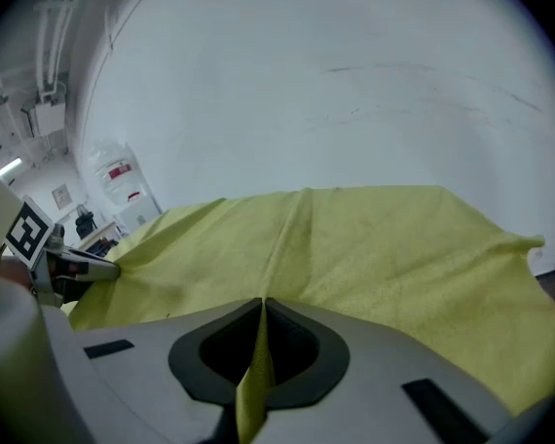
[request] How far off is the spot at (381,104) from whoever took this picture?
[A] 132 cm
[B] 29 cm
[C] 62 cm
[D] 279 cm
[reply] B
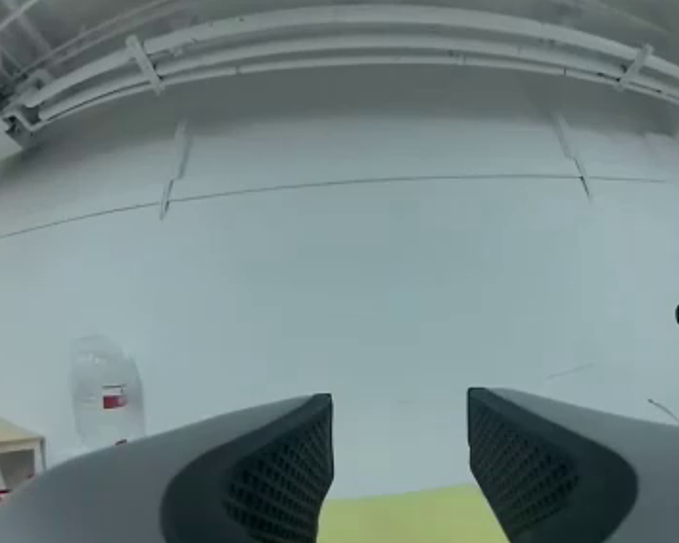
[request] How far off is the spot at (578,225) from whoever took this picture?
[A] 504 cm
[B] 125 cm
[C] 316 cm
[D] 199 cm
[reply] B
